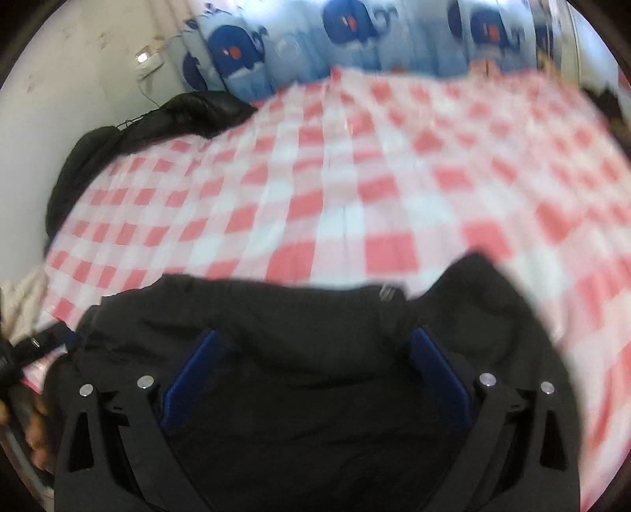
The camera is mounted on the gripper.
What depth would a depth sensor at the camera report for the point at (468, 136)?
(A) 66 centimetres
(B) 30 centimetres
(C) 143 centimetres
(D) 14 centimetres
(B)
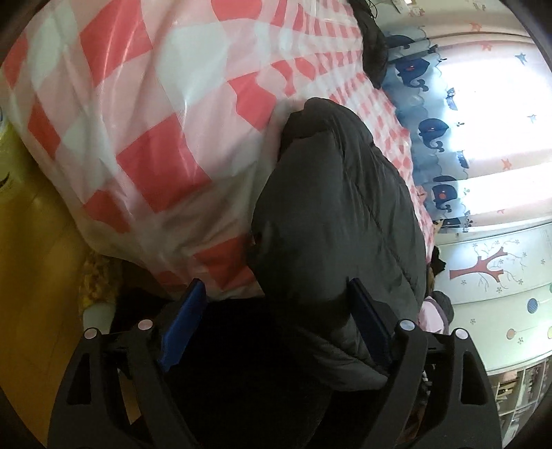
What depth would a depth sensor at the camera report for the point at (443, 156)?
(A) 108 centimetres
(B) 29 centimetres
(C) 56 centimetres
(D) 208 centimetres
(A)
